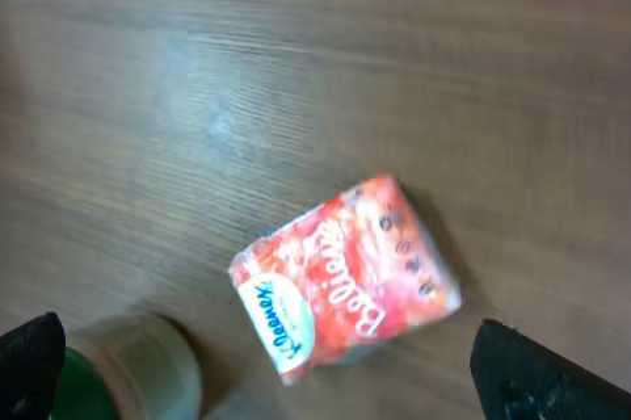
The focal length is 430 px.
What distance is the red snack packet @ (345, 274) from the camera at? The camera is 15.1 cm from the red snack packet @ (345, 274).
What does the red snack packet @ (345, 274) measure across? Around 7.3 cm, I'd say.
